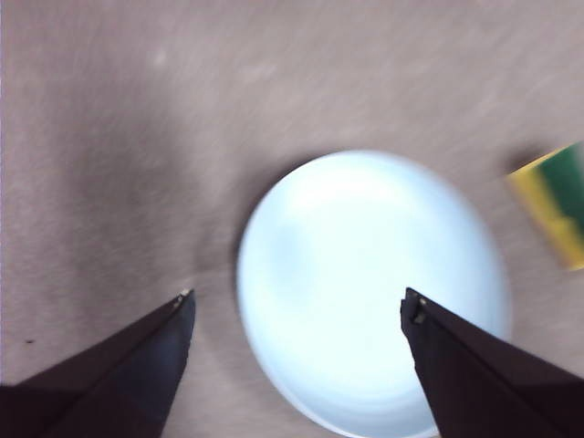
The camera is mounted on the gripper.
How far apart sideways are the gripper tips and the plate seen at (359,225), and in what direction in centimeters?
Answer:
right: 4.7
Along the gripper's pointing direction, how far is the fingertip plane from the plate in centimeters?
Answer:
18.4
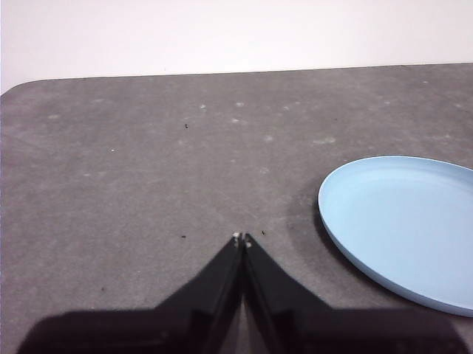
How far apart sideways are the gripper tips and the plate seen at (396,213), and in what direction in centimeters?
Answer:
right: 14.9
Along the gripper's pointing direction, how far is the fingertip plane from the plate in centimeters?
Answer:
17.8
